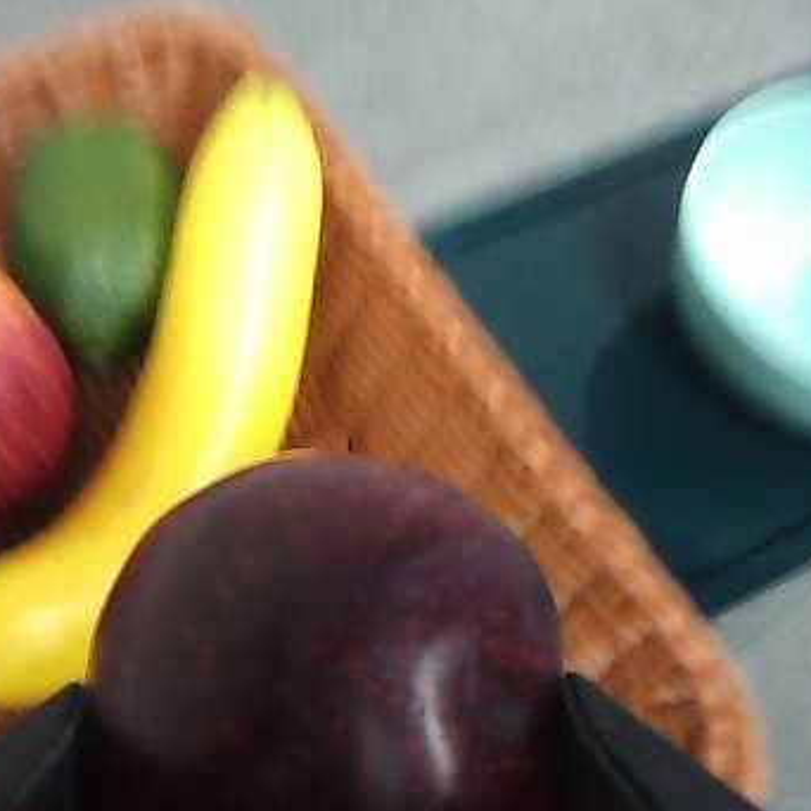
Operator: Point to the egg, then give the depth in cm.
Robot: Egg not visible.
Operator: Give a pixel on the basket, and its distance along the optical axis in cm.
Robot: (546,520), 26.9 centimetres
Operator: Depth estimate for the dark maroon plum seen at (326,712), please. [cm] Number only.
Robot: 10.2
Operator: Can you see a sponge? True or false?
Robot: False.
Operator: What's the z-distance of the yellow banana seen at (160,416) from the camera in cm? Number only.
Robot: 28.3
